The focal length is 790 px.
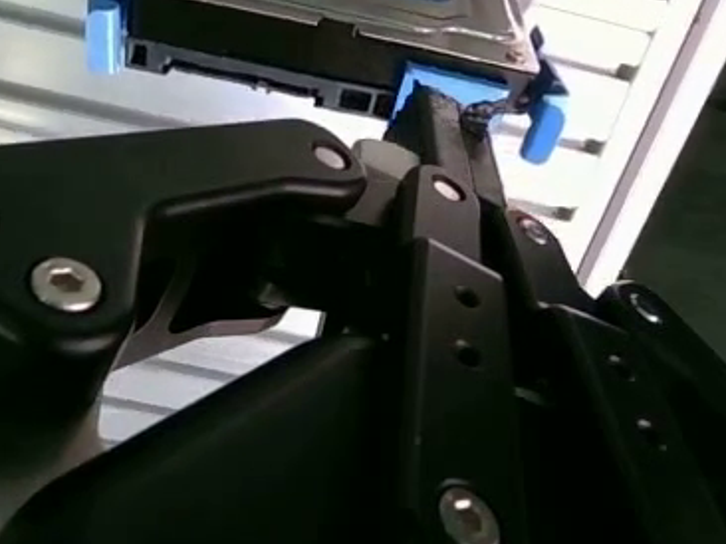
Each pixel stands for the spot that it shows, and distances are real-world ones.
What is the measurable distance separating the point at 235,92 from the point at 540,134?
21.1 cm

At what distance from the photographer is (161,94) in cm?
36.5

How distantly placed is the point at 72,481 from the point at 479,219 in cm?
7.1

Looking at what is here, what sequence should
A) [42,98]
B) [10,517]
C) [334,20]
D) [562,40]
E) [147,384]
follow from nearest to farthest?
[10,517]
[334,20]
[562,40]
[42,98]
[147,384]

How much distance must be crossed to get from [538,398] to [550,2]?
27.4 centimetres

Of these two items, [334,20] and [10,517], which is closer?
[10,517]

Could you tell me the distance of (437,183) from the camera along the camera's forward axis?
121mm

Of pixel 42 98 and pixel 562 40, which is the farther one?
pixel 42 98

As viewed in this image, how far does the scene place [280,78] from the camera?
191 millimetres

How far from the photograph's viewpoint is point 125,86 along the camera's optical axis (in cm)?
36.3

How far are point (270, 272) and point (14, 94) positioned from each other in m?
0.313

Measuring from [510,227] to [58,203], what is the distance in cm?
6.8

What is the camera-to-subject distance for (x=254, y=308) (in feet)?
0.359

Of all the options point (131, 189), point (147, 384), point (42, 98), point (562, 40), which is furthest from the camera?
point (147, 384)

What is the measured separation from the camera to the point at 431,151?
0.136 meters

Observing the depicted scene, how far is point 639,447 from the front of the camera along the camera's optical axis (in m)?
0.081

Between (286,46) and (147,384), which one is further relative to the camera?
(147,384)

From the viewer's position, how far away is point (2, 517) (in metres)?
0.066

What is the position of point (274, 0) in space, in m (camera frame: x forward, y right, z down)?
(0.185, -0.021, -0.066)

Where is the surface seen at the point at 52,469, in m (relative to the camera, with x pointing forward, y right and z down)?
(0.071, -0.027, 0.017)

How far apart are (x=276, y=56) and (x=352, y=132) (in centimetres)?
18.6

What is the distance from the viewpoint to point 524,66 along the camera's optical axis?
186mm

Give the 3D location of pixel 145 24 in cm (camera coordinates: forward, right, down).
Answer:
(18.3, -5.2, -5.9)
